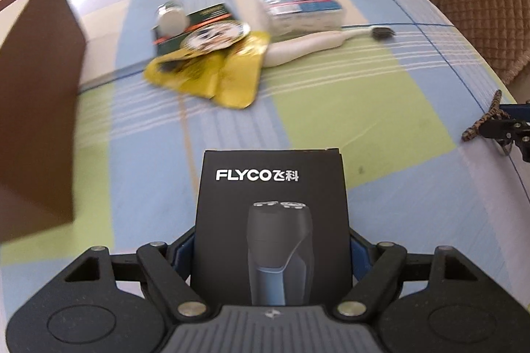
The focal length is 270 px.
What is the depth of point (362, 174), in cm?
19.4
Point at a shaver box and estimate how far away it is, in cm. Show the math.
Position in the image: (272, 220)
Edges: (195, 227), (348, 227)
Apparent span = 348 - 195 = 153 px
Real span: about 7.3 cm
Distance from the camera = focal length * real span / apparent span = 270 * 7.3 / 153 = 12.9 cm
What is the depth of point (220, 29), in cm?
23.9
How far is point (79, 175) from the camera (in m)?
0.186
